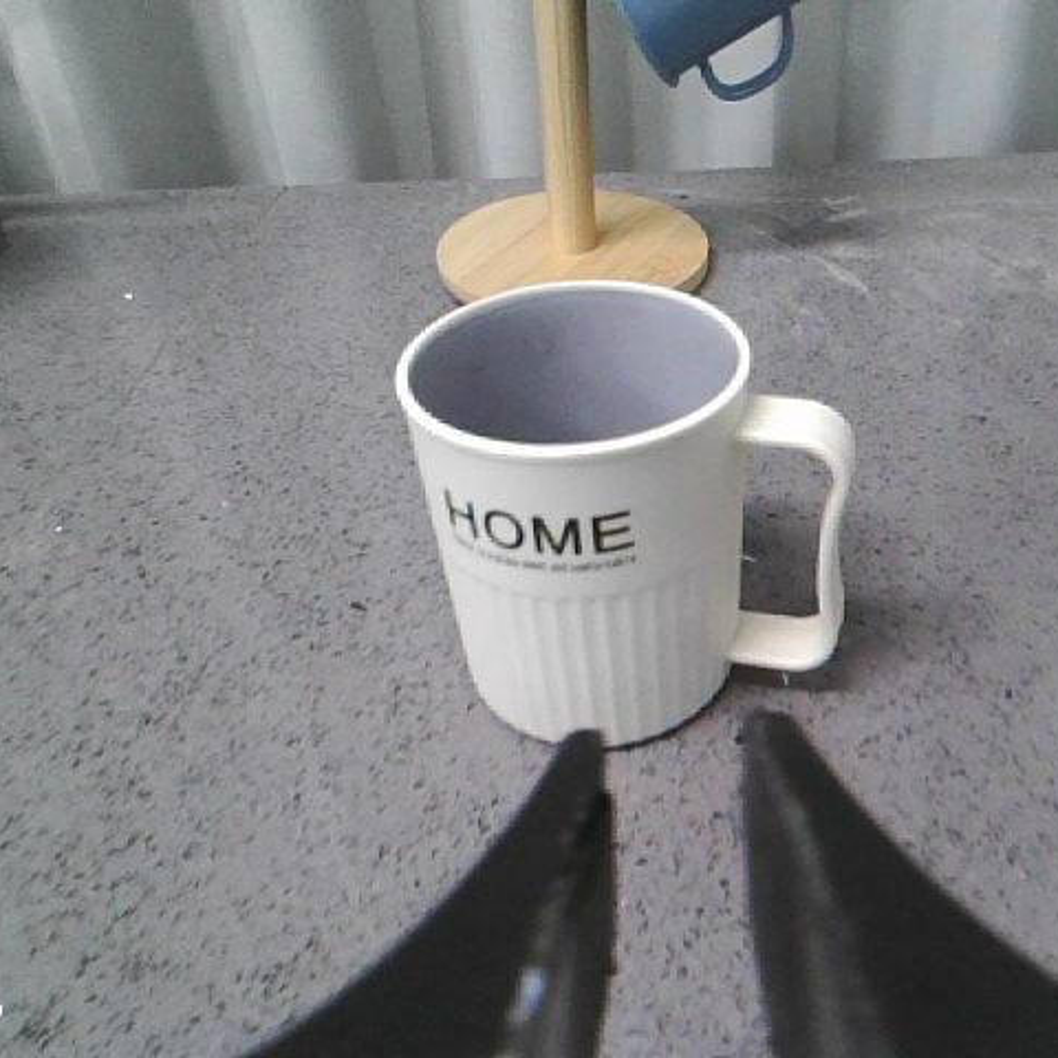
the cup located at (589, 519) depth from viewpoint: 0.223 meters
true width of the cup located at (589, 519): 0.098 meters
